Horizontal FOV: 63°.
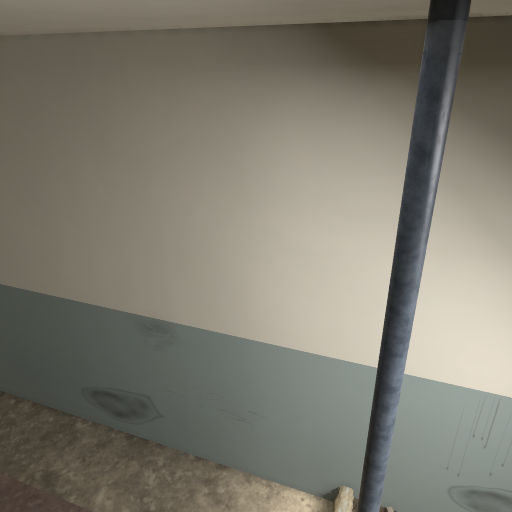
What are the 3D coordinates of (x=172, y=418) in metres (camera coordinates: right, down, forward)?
(-0.563, 1.095, 2.808)

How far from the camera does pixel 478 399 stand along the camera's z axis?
192.9 centimetres

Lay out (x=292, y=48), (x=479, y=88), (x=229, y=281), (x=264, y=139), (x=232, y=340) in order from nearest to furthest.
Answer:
(x=479, y=88) → (x=292, y=48) → (x=264, y=139) → (x=229, y=281) → (x=232, y=340)

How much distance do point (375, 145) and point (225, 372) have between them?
152.7cm

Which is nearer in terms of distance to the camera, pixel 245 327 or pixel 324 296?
pixel 324 296

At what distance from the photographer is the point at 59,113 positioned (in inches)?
82.81

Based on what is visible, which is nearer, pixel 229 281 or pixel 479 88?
pixel 479 88

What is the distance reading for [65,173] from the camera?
225.3 centimetres

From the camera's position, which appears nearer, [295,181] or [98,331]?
[295,181]

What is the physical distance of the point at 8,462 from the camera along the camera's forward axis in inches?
112.67

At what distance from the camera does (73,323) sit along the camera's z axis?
2765mm

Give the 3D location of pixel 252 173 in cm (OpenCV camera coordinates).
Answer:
(-1.6, -36.9, 186.4)

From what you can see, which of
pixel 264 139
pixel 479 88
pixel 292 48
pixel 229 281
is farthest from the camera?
pixel 229 281

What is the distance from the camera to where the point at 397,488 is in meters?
2.341

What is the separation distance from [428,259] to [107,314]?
1896 mm

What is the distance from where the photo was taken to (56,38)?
1934 millimetres

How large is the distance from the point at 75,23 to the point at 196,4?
691 millimetres

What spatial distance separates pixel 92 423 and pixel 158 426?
620mm

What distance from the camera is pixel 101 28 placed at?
164.1 cm

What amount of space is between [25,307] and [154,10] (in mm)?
2479

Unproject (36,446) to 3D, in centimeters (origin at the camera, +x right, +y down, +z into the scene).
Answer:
(-156.8, 136.1, 297.7)

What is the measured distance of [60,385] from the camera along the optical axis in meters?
3.129

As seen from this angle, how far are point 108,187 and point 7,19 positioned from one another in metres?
1.032
